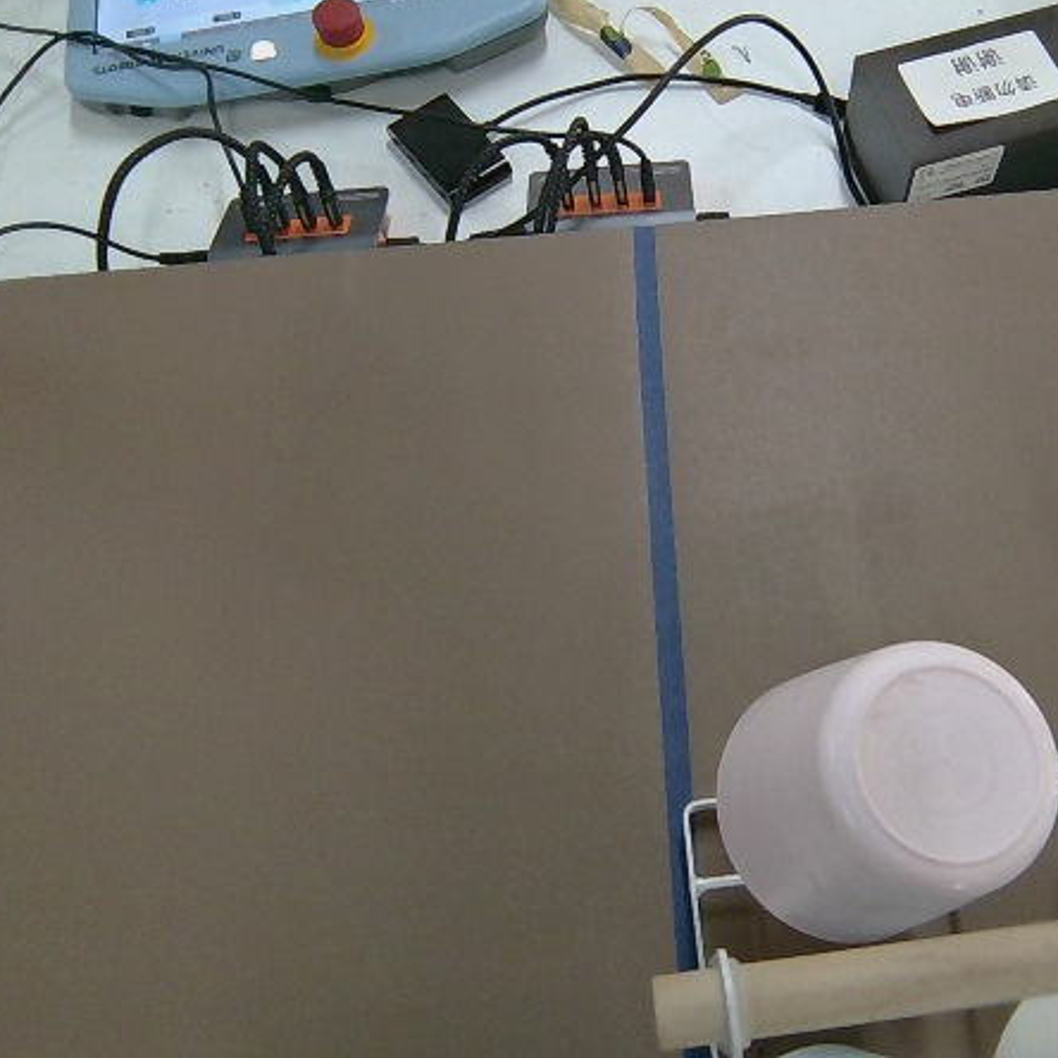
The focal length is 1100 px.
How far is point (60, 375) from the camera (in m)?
0.490
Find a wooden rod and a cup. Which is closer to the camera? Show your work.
Wooden rod: at (980, 968), depth ≈ 21.4 cm
Cup: at (890, 778), depth ≈ 24.7 cm
Compare the depths: 21.4 < 24.7
Closer to the camera: wooden rod
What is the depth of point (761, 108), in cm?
66.8
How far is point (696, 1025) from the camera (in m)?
0.213
